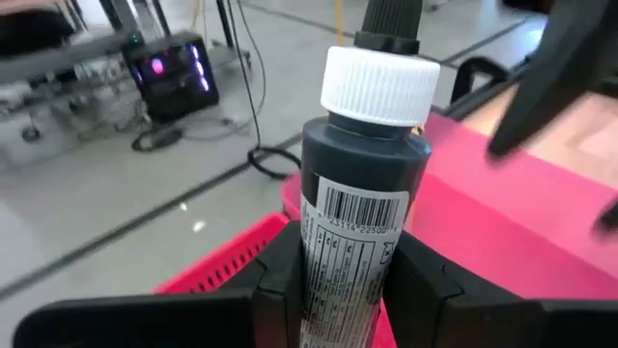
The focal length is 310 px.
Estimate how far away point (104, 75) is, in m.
2.141
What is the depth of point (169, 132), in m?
2.006
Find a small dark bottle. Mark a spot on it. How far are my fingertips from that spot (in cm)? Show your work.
Where the fingertips would meet: pixel (340, 231), depth ≈ 11.0 cm
Small dark bottle: pixel (365, 156), depth ≈ 6.9 cm
Ahead = object depth - fingertip depth = 6.9 - 11.0 = -4.1 cm
Right of the fingertips ≈ 0.2 cm
Down from the fingertips ≈ -2.4 cm
Straight-line distance = √(ahead² + right² + down²) = √((-4.1)² + 0.2² + (-2.4)²) = 4.8 cm
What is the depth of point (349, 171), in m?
0.071
